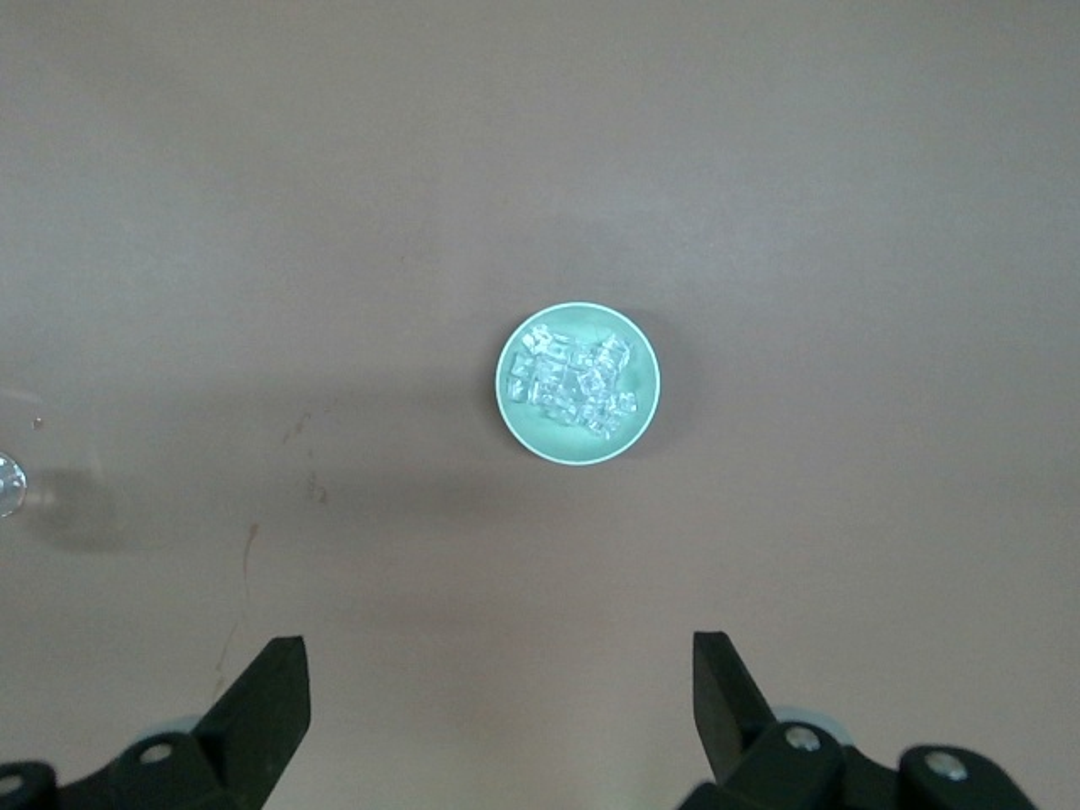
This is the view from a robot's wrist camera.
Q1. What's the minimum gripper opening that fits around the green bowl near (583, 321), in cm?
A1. Somewhere near 13.4 centimeters.

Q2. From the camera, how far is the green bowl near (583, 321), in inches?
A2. Roughly 21.9 inches.

